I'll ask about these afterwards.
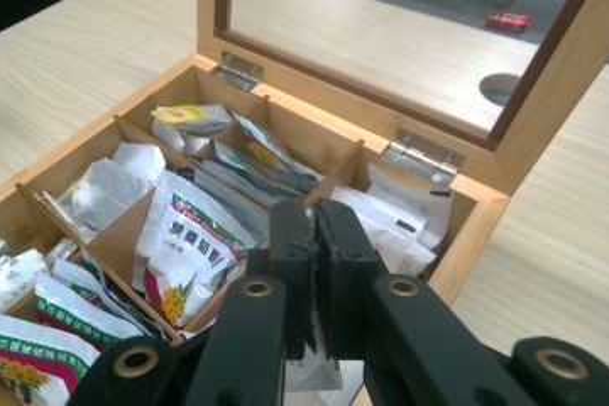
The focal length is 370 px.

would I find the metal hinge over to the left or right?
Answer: Right.
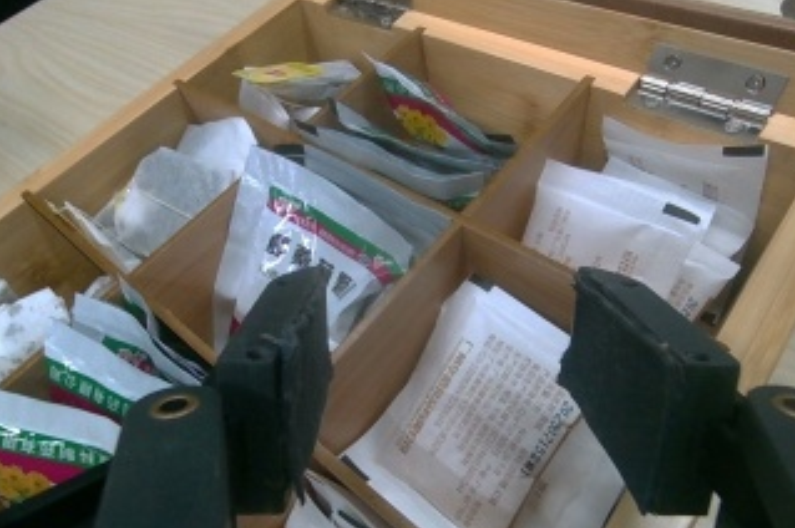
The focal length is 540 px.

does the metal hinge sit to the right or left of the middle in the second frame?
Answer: Right.
